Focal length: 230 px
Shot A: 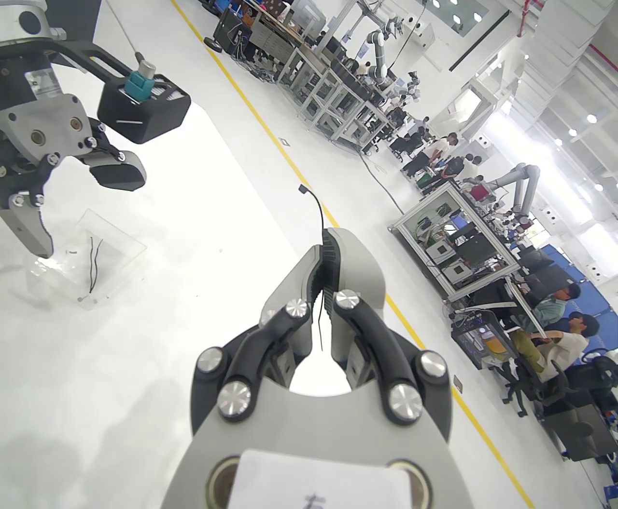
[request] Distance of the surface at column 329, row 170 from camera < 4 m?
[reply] yes
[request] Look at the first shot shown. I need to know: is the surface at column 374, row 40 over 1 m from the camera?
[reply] yes
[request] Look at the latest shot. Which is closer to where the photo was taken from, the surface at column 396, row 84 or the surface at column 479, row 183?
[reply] The surface at column 479, row 183.
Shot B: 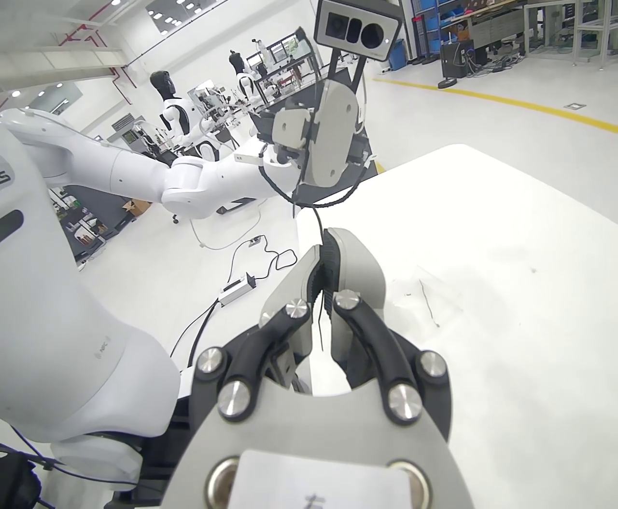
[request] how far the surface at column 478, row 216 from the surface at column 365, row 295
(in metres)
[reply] I'd say 0.52 m.
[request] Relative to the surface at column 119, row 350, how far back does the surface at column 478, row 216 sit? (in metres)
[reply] It's 0.10 m deeper.
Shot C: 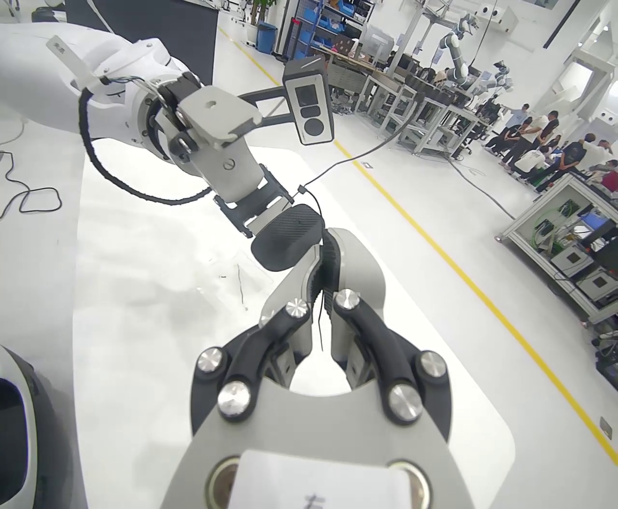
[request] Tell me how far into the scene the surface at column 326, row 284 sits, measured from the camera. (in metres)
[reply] I'd estimate 0.12 m.
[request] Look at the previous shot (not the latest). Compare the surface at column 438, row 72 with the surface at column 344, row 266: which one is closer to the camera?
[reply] the surface at column 344, row 266
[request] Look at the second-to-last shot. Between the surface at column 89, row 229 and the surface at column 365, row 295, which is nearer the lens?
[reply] Should be the surface at column 365, row 295.
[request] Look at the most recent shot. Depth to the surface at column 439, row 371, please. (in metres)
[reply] 0.06 m, roughly.
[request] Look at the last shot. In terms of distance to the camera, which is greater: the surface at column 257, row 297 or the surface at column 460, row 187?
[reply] The surface at column 460, row 187 is the more distant one.
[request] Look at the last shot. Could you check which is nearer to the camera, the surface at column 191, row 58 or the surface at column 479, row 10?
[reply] The surface at column 191, row 58 is the nearer one.
